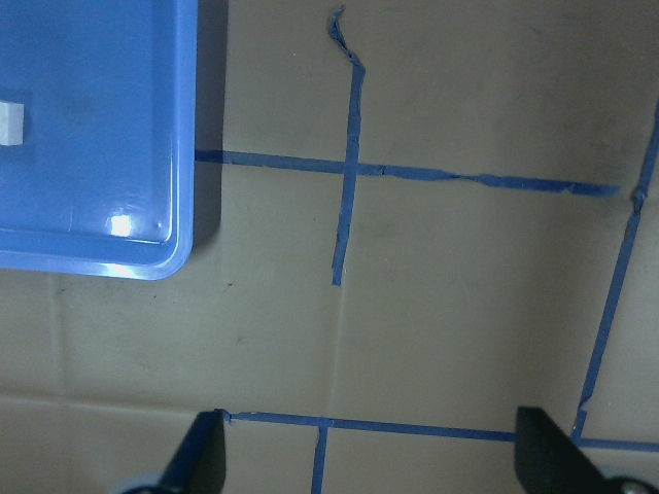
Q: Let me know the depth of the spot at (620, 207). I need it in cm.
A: 39.6 centimetres
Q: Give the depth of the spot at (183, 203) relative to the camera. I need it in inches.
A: 14.5 inches
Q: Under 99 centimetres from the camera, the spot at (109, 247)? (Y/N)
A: Y
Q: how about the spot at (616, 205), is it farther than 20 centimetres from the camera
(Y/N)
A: Y
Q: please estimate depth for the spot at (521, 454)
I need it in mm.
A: 140 millimetres
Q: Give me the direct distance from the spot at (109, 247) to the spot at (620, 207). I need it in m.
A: 0.427 metres
